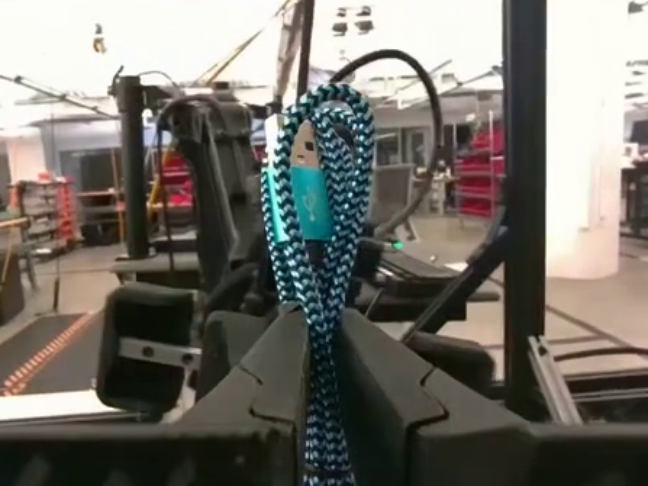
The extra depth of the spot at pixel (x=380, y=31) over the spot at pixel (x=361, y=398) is 15.6 feet.
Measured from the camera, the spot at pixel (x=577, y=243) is 14.1 feet away.
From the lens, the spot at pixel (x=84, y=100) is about 15.9 feet away.
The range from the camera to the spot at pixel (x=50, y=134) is 15.9 feet.
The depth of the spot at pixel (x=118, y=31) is 14.5 feet.
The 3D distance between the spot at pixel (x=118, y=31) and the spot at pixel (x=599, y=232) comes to 15.8 feet.
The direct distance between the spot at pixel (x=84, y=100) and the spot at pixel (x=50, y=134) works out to 1.8 feet.
